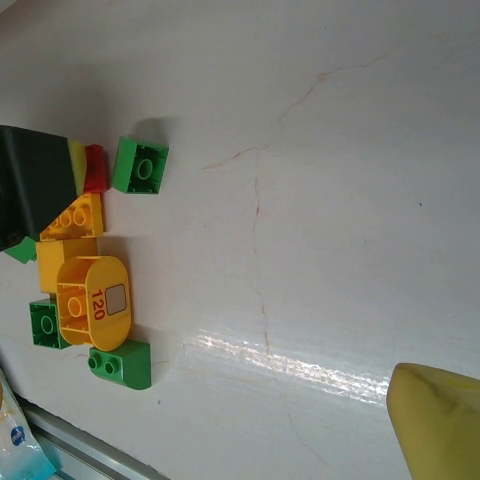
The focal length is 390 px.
The depth of the green brick located at (125, 365) is 25.6 centimeters.
With respect to the fingers, the green brick located at (125, 365) is located on the left.
